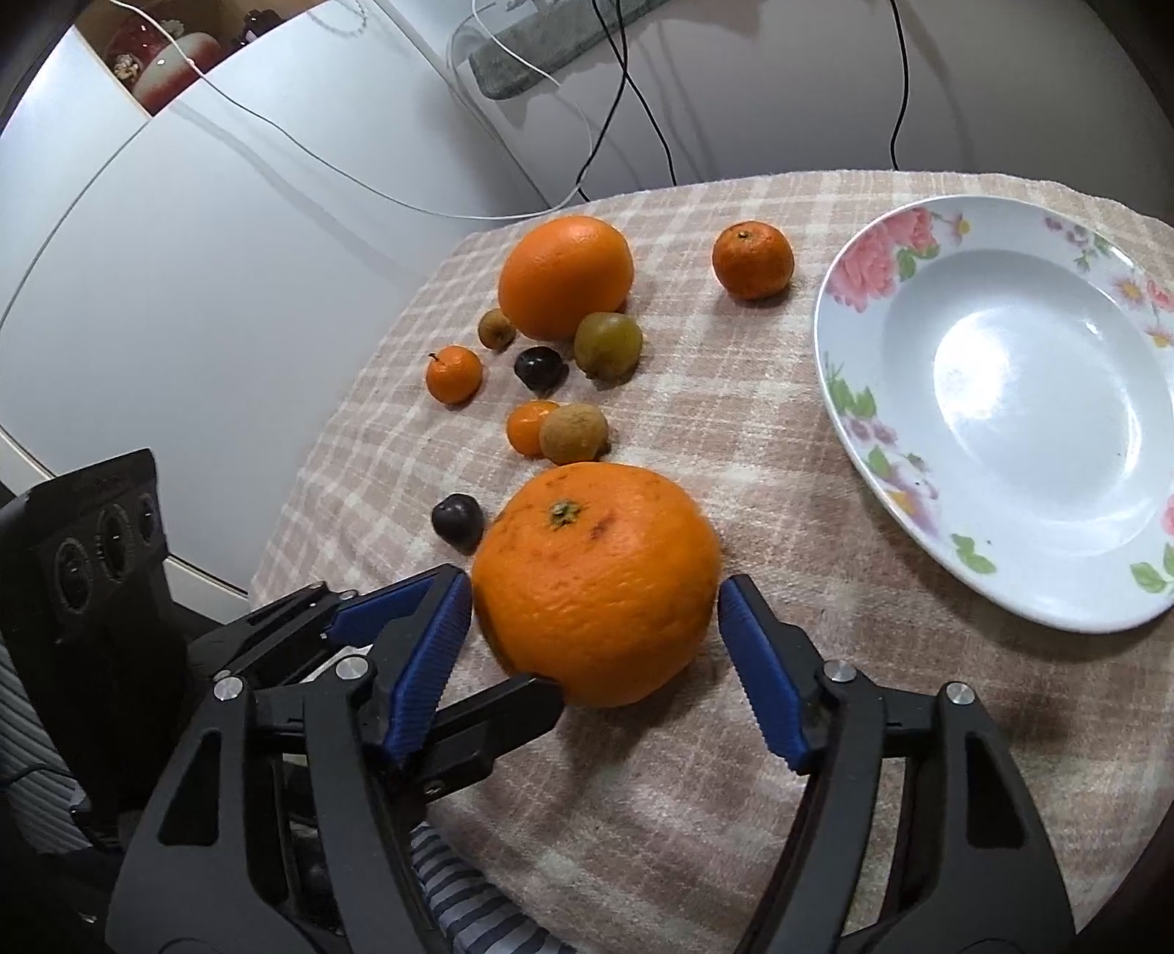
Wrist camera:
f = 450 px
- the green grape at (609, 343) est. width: 31 millimetres
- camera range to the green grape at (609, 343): 200 millimetres
